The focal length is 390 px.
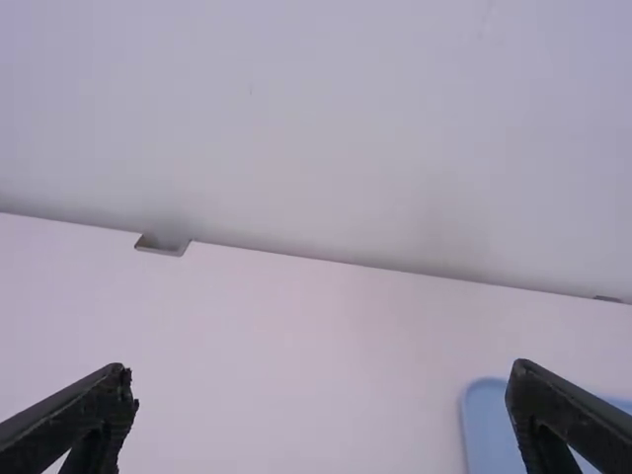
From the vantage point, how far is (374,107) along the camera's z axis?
0.378 m

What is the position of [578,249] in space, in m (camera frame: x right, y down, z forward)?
(0.310, 0.009, 0.455)

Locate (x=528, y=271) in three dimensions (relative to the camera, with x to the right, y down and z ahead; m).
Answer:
(0.267, 0.037, 0.487)

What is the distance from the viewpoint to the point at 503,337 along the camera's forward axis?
0.421 meters

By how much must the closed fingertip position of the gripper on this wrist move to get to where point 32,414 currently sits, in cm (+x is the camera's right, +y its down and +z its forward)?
(-5.1, -0.4, -2.7)

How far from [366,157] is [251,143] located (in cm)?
12.7

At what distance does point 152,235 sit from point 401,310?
1.144 feet

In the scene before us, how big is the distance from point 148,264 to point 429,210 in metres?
0.340

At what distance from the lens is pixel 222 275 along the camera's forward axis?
1.512 ft

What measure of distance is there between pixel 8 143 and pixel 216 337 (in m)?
0.358

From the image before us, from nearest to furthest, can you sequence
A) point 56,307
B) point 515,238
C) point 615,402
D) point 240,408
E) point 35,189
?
1. point 240,408
2. point 615,402
3. point 56,307
4. point 515,238
5. point 35,189

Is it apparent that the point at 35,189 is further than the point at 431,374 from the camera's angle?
Yes

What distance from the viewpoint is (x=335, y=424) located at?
1.112 feet

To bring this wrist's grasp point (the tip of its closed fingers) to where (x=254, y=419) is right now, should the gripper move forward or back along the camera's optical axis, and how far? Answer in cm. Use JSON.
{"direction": "forward", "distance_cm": 24.2}

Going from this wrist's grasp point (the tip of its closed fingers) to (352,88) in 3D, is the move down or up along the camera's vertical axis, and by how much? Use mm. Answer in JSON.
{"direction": "up", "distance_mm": 181}

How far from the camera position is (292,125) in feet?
1.322

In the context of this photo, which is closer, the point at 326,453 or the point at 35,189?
the point at 326,453

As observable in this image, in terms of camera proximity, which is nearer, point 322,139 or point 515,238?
point 322,139

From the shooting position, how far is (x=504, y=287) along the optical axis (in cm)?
47.8

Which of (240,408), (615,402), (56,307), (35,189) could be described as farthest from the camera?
(35,189)

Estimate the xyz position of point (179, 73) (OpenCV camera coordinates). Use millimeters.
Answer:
(-137, -167, 383)

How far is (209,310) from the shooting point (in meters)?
0.421

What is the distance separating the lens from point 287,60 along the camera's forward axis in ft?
1.183

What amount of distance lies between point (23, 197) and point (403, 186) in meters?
0.508

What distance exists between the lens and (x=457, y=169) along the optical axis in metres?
0.410

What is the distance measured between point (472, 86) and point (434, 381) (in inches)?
11.07

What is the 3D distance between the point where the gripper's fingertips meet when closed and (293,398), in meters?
0.282
